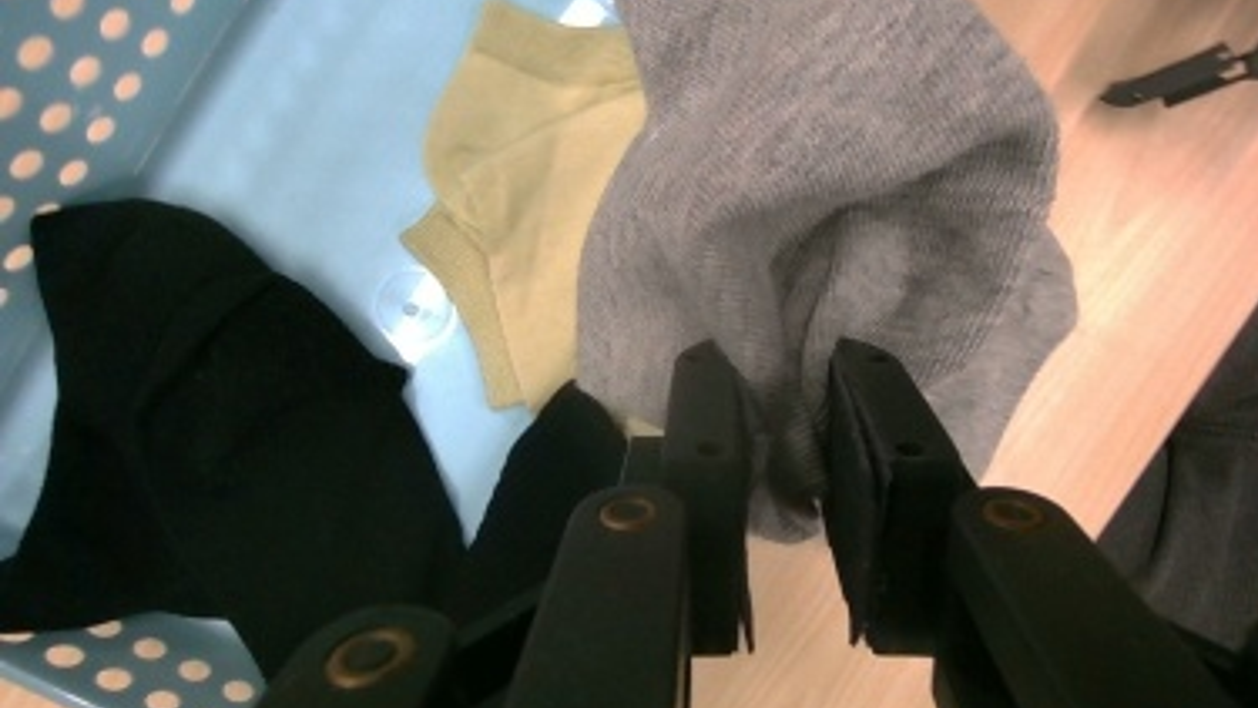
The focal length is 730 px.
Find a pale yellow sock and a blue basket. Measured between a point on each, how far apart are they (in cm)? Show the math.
Pale yellow sock: at (535, 122), depth ≈ 23.8 cm
Blue basket: at (223, 78), depth ≈ 23.0 cm
Offset in the image plane ≈ 9.9 cm
Depth offset = 23.8 − 23.0 = 0.8 cm
Straight-line distance = √(offset in the image plane² + depth offset²) = √(9.9² + 0.8²) = 9.9 cm
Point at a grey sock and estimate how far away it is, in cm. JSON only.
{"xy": [850, 129], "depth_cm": 8.7}
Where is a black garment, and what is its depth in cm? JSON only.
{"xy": [1199, 528], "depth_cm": 39.3}
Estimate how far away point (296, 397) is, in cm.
23.0
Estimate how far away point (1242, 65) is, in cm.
24.1
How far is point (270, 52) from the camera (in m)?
0.231
